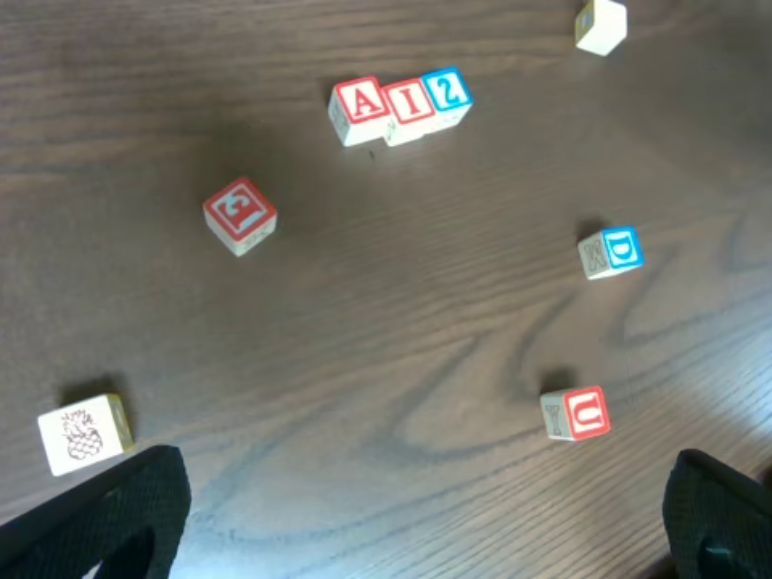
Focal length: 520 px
In this image, how far are the gripper's fingertips from the block located at x=84, y=431?
a. 453 mm b. 229 mm c. 59 mm d. 116 mm
b
